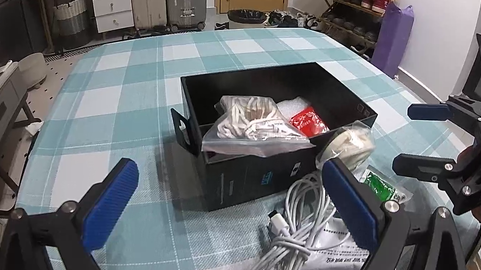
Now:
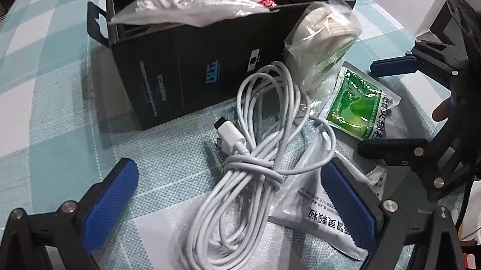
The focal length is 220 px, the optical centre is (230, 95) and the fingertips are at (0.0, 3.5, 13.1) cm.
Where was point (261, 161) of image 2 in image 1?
[298, 241]
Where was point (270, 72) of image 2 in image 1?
[311, 179]
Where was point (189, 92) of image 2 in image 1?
[247, 189]
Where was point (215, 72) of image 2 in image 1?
[268, 178]
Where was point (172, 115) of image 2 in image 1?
[232, 202]
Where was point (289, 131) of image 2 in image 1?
[319, 222]
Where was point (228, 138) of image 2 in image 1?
[277, 225]
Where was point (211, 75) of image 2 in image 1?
[265, 180]
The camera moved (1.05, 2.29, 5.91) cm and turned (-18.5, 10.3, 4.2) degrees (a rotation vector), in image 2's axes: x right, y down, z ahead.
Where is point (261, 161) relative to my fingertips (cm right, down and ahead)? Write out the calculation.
Match in image 1: (298, 241)
Lens distortion: too large to triangulate
Estimated depth ≈ 10.2 cm
Right of the camera ≈ 1.5 cm
Down from the camera ≈ 3.2 cm
From the fingertips = (right, down, depth) − fingertips = (1.5, 3.2, 10.2) − (0.0, 3.5, 13.1) = (1.5, -0.3, -2.9) cm
Between the fingers? maybe
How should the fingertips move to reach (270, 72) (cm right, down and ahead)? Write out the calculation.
Match in image 1: (311, 179)
Lens distortion: too large to triangulate
Estimated depth ≈ 14.0 cm
Right of the camera = (x − centre x) × depth / focal length = (270 − 230) × 14.0 / 220 = 2.5 cm
Down from the camera = (y − centre y) × depth / focal length = (72 − 95) × 14.0 / 220 = -1.5 cm
From the fingertips = (right, down, depth) − fingertips = (2.5, -1.5, 14.0) − (0.0, 3.5, 13.1) = (2.5, -5.0, 0.9) cm
Between the fingers? no
